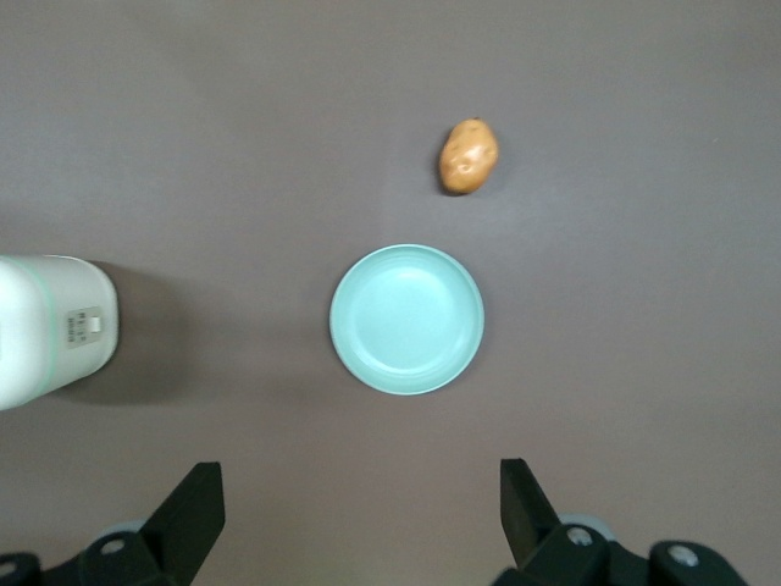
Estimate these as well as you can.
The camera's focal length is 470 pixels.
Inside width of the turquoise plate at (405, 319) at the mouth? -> ~186 mm
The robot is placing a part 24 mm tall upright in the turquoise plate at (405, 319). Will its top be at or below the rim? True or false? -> False
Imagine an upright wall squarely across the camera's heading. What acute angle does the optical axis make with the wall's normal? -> ~85°
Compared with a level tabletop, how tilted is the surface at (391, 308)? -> ~1°
